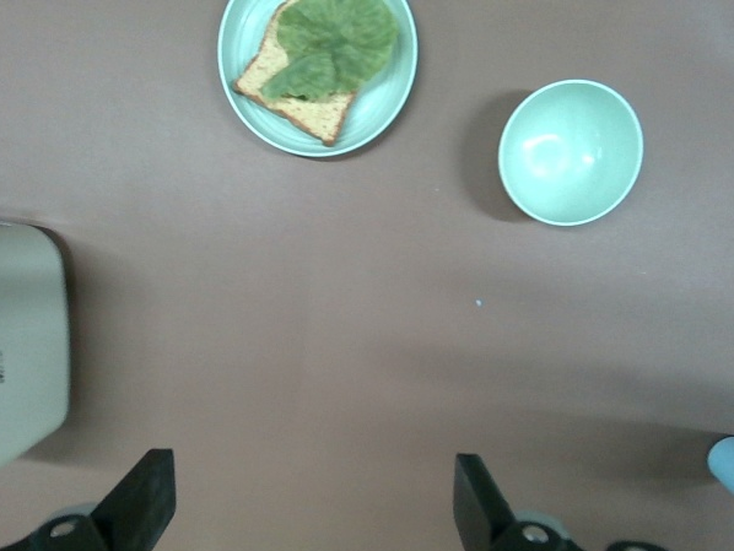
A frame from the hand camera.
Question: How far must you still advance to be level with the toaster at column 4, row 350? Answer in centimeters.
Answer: 27.6

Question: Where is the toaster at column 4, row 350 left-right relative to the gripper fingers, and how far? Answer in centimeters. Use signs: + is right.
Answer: -30.9

